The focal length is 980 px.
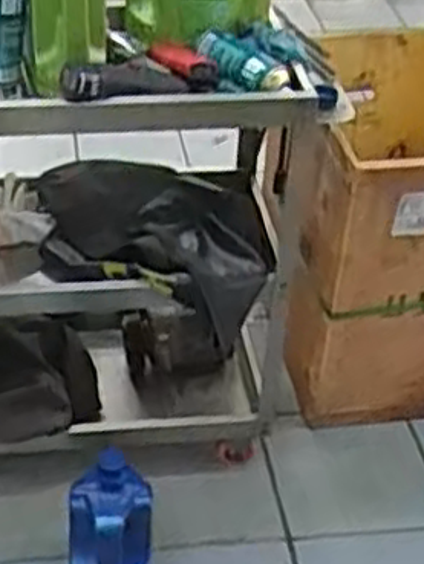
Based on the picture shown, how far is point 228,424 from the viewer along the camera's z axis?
73.12 inches

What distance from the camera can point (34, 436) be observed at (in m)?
1.768

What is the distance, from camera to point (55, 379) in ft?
5.834

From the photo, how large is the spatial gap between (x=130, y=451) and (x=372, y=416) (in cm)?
52.0

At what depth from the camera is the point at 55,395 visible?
69.83 inches

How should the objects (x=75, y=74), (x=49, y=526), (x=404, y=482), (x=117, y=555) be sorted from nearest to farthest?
(x=75, y=74), (x=117, y=555), (x=49, y=526), (x=404, y=482)

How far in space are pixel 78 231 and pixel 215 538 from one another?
0.614m

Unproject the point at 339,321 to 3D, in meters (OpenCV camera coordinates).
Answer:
(0.239, 0.075, 1.869)

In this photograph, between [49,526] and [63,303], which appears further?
[49,526]

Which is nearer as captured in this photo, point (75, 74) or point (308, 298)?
point (75, 74)

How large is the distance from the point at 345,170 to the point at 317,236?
0.596 feet

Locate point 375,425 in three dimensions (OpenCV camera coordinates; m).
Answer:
(0.336, 0.296, 2.040)

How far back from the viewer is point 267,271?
1610 millimetres

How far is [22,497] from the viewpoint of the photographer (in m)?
1.796

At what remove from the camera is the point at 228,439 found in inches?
73.35

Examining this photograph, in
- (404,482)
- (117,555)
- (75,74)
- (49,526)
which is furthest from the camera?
(404,482)

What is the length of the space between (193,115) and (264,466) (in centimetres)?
77.5

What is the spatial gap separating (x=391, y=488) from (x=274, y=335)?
17.65 inches

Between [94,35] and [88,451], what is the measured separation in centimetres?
77.5

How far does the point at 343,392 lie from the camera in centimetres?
199.0

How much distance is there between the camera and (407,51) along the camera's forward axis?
7.111 feet

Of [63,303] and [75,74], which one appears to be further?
[63,303]

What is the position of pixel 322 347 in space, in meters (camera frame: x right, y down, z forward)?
(0.214, 0.128, 1.924)
